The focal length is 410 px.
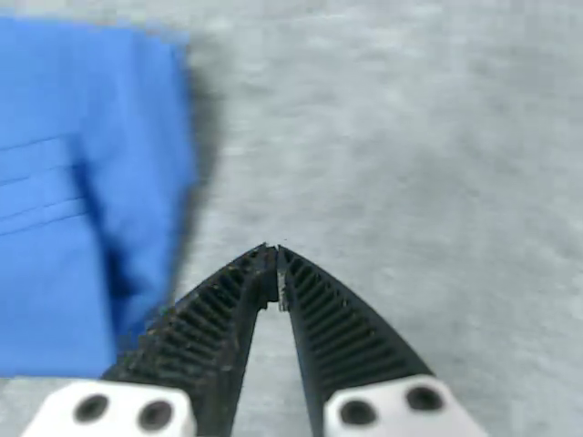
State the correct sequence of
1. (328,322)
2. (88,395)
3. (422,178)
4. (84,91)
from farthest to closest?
(422,178)
(84,91)
(328,322)
(88,395)

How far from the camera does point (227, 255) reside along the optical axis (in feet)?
0.605

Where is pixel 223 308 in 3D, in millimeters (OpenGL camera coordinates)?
(-16, -24, -104)

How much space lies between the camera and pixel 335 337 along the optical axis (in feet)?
0.310

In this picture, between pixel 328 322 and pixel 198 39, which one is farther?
pixel 198 39

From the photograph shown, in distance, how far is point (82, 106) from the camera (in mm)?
173

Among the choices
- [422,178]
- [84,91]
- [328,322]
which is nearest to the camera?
[328,322]

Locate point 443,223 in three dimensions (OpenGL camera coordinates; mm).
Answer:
(75, -5, -199)

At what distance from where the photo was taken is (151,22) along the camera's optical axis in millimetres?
176

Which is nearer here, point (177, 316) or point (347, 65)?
point (177, 316)

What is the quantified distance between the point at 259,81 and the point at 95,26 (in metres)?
0.071

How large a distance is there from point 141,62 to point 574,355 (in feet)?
0.818

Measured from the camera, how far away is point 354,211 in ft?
0.632

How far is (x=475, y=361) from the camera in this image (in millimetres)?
204

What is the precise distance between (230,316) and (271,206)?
90 millimetres

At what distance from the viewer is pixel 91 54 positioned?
169 mm

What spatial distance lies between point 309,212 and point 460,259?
0.078m

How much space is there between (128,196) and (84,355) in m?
0.071

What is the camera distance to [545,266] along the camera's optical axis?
0.681 ft

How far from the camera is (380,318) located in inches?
3.87

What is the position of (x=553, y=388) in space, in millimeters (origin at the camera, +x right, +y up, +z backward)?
(137, -90, -211)

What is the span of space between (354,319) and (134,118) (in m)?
0.119

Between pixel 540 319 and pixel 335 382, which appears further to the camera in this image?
pixel 540 319
